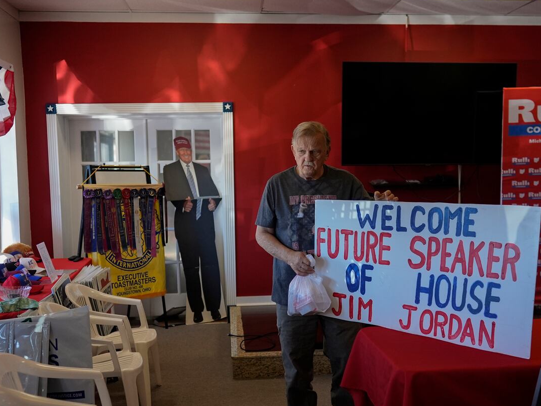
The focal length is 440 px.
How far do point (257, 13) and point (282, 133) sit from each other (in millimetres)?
1092

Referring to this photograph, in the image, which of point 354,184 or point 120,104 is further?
point 120,104

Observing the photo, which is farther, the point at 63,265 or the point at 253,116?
the point at 253,116

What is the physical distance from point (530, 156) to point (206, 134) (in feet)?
9.26

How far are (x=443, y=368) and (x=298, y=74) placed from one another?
3.07 meters

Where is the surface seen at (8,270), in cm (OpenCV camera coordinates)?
(-167, 43, 270)

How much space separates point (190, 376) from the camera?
304 cm

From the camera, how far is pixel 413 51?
415cm

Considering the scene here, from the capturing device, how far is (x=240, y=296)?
4.17m

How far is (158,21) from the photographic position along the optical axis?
3817 millimetres

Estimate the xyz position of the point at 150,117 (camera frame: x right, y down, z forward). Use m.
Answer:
(-1.12, -0.80, 4.04)

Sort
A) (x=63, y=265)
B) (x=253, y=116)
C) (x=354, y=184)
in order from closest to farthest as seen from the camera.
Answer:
(x=354, y=184), (x=63, y=265), (x=253, y=116)

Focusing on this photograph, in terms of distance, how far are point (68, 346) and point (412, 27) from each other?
385 cm

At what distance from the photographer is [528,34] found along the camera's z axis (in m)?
4.27

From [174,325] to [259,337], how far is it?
0.97 meters

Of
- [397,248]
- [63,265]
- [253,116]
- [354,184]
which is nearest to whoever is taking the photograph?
[397,248]

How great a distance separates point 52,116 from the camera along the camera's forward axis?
377 centimetres

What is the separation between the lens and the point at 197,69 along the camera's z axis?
3.92 meters

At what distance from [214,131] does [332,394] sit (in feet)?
8.60

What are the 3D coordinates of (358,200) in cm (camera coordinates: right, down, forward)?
(38, -1, 195)

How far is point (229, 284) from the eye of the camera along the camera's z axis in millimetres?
4135

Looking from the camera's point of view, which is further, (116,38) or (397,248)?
(116,38)

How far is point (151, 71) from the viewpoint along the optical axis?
152 inches
